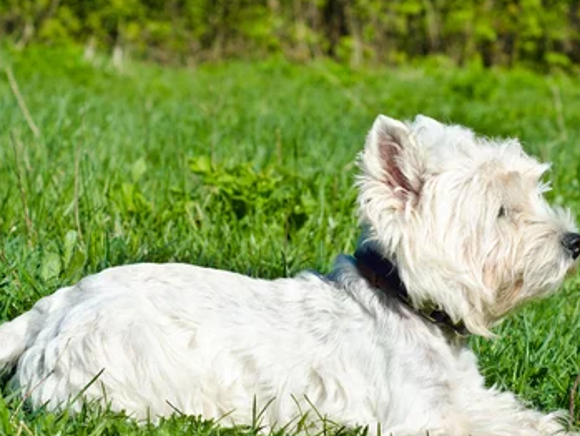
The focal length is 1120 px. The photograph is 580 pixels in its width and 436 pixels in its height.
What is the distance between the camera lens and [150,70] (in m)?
12.9

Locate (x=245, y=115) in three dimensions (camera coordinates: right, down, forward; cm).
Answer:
(-36, -82, 894)

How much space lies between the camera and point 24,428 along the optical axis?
3075 millimetres

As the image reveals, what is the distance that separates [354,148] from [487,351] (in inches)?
132

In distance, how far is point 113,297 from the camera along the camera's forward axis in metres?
3.61

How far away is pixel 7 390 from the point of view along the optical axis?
3595 millimetres

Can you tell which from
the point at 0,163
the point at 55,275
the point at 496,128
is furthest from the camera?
the point at 496,128

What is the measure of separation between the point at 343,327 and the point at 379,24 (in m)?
13.4

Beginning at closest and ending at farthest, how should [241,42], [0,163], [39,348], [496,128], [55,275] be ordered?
[39,348] → [55,275] → [0,163] → [496,128] → [241,42]

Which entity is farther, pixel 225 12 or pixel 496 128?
pixel 225 12

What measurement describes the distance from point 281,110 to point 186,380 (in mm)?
6069

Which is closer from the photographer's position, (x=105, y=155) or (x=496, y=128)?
(x=105, y=155)

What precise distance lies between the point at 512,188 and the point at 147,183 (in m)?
2.55

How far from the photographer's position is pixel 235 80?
40.2 ft

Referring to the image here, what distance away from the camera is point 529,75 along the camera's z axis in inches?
551

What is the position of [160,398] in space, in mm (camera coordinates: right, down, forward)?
(-405, 563, 3506)

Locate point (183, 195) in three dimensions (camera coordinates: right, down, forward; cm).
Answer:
(-53, -11, 560)

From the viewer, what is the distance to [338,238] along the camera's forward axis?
212 inches

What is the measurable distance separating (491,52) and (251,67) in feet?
18.8

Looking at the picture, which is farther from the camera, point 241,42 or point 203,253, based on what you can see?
point 241,42

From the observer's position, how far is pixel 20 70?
11375 millimetres

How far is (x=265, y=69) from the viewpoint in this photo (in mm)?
13721

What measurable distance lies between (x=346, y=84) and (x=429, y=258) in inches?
338
